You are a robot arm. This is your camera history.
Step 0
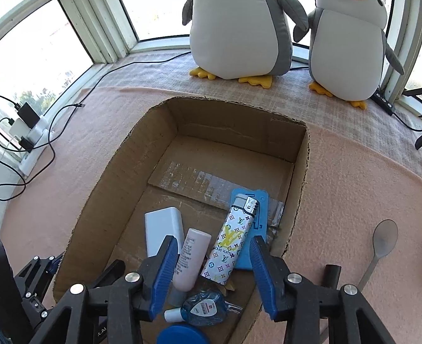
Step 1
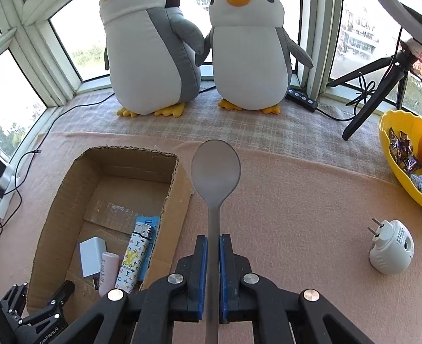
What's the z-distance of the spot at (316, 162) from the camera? Around 245 mm
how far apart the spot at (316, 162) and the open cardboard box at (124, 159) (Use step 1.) Around 261 mm
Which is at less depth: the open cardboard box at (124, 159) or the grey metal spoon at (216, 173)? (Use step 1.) The grey metal spoon
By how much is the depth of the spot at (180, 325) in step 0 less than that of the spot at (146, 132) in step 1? 193 mm
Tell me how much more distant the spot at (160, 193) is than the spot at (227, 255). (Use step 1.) Around 149 mm
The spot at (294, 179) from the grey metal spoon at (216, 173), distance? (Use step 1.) Around 140 mm
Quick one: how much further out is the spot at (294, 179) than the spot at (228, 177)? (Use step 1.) Around 97 mm
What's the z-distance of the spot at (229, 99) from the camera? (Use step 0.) Around 282 mm
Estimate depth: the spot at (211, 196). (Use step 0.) Around 199 mm
